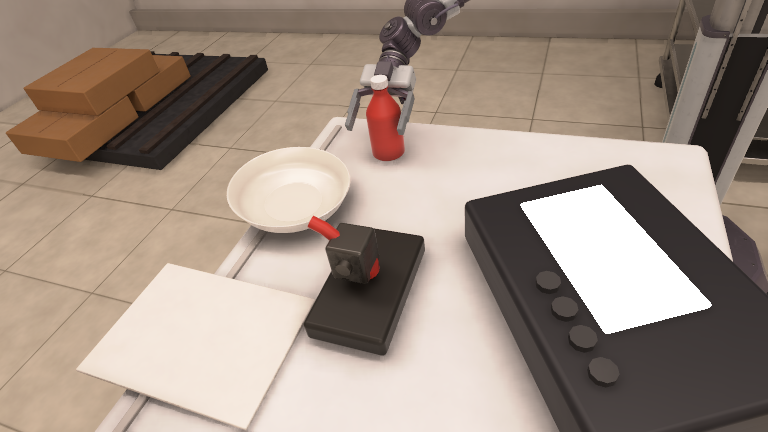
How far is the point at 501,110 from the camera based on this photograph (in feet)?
8.92

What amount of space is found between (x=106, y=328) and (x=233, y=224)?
677mm

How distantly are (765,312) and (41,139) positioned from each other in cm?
312.9

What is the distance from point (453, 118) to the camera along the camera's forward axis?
2.72 metres

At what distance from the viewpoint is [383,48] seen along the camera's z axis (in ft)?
3.34

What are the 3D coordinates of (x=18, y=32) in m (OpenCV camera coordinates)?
(-2.775, -1.393, 3.572)

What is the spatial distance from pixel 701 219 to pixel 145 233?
7.404 ft

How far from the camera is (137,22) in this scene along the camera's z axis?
449.0cm

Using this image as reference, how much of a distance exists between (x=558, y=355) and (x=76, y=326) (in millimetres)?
2001

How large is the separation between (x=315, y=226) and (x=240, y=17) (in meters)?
3.97

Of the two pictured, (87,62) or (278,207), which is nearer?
(278,207)

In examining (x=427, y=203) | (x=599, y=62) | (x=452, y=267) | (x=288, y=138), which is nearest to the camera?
(x=452, y=267)

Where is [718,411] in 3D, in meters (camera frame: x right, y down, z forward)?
(0.348, 0.203, 0.489)

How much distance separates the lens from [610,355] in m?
0.55

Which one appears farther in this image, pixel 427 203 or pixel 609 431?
pixel 427 203

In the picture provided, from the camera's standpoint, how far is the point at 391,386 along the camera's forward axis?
0.65 metres

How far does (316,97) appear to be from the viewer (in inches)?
122.29

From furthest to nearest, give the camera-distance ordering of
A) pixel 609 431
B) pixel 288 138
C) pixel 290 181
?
pixel 288 138 > pixel 290 181 > pixel 609 431

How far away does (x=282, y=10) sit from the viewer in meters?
3.93

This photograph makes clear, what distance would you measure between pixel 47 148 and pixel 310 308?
2614 millimetres

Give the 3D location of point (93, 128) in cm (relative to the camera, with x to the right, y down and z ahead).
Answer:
(-163.3, -49.2, 264.5)

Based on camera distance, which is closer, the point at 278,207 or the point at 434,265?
the point at 434,265

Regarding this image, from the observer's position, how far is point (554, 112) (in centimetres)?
263.9
